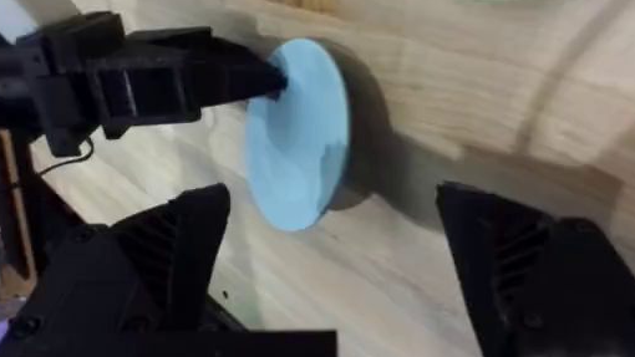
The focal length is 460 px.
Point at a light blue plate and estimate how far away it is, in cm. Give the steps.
Location: (298, 125)
Edge pixels: (297, 39), (297, 229)
Span in the image = 229 − 39 = 190 px
Actual span ≈ 11.1 cm
Depth = focal length × actual span / span in the image = 460 × 11.1 / 190 = 26.9 cm
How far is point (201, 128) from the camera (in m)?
0.38
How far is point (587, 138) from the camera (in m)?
0.19
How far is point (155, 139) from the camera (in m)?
0.44
